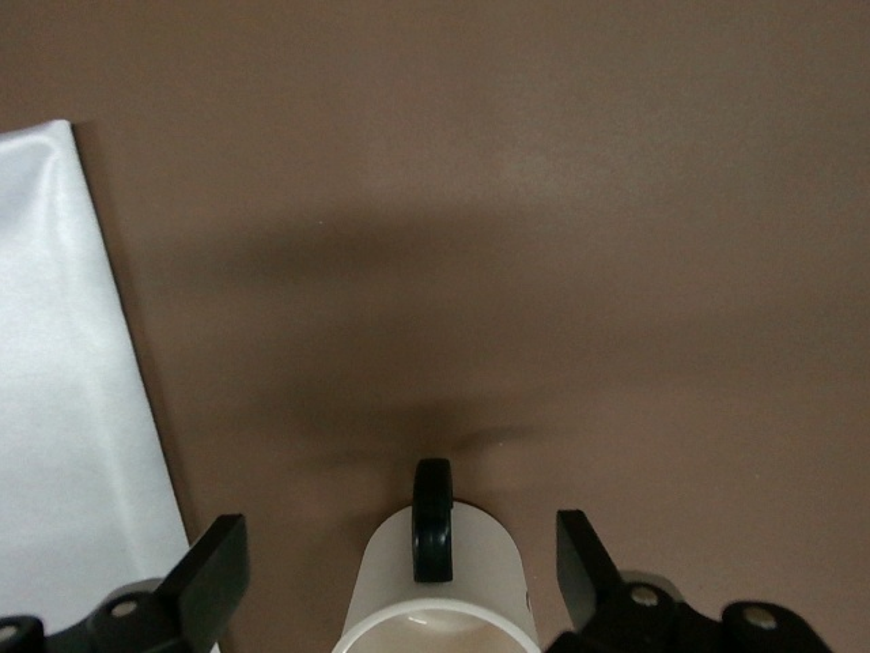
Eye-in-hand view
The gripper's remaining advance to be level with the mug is 5 centimeters.
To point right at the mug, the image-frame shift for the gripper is down.
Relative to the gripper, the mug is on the right.
